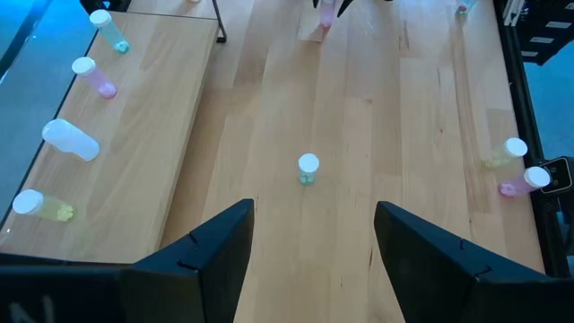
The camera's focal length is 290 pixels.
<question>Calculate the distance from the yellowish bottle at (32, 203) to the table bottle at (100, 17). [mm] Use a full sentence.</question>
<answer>The real-world distance between the yellowish bottle at (32, 203) and the table bottle at (100, 17) is approximately 264 mm.</answer>
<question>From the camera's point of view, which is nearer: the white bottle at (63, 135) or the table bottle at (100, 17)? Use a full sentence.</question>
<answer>Of the white bottle at (63, 135) and the table bottle at (100, 17), nearest the camera position is the white bottle.</answer>
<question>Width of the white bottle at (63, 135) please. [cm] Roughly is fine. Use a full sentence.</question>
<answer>Width-wise, the white bottle at (63, 135) comes in at 3 cm.</answer>
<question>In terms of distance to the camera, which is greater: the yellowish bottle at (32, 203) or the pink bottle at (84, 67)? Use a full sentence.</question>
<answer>Of the pair the yellowish bottle at (32, 203) and the pink bottle at (84, 67), the one farther out is the pink bottle.</answer>
